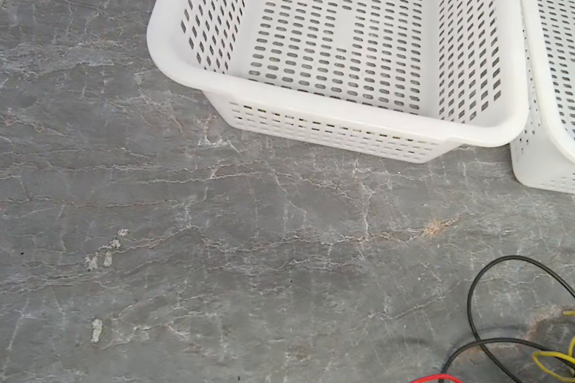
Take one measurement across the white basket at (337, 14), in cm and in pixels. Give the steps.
Real span ≈ 27.6 cm
Edges: (154, 8), (520, 8)
Span in the image = 520 − 154 = 366 px
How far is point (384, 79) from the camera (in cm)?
39.7
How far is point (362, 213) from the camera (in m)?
0.347
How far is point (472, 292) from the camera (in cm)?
31.5
